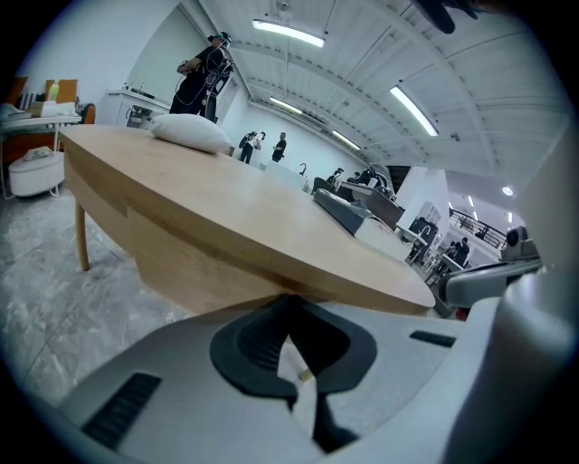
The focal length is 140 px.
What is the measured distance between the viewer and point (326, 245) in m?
0.116

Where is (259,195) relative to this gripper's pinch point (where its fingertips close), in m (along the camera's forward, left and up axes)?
(0.046, 0.043, 0.096)

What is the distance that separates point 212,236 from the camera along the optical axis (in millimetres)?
72

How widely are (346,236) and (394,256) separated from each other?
16.1 centimetres

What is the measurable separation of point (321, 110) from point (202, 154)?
5007 millimetres

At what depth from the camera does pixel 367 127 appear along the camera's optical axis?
315.6 centimetres

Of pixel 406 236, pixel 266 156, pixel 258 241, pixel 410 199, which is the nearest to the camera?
pixel 258 241

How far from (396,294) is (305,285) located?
0.087 metres

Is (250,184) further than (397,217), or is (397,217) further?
(397,217)

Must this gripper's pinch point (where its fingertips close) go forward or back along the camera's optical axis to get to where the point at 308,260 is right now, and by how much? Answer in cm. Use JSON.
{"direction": "back", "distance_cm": 3.1}

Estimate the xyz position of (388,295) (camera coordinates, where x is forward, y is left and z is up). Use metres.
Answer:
(0.091, -0.081, -0.052)

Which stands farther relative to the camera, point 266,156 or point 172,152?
point 266,156

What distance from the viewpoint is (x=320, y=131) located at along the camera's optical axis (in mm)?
4230

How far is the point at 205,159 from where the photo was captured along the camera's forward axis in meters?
0.204

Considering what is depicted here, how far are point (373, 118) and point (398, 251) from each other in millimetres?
4273

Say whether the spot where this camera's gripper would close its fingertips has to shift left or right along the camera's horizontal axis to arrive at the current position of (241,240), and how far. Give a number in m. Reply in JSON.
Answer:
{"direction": "left", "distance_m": 0.034}

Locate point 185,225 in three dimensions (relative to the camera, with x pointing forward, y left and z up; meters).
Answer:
(0.069, 0.060, 0.004)

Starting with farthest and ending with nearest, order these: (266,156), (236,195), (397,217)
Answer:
1. (266,156)
2. (397,217)
3. (236,195)

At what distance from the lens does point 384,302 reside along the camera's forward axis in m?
0.093

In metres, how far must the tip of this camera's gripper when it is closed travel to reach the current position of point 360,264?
0.063

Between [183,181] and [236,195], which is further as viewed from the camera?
[236,195]

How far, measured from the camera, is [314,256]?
0.087 metres

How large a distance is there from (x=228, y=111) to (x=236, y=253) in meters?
5.366

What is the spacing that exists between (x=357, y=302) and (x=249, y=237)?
0.299 ft

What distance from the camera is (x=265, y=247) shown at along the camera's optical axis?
7.3 centimetres

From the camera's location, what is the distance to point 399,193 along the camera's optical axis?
3.465 meters

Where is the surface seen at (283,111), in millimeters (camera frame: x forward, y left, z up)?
(3929, 180, 4221)
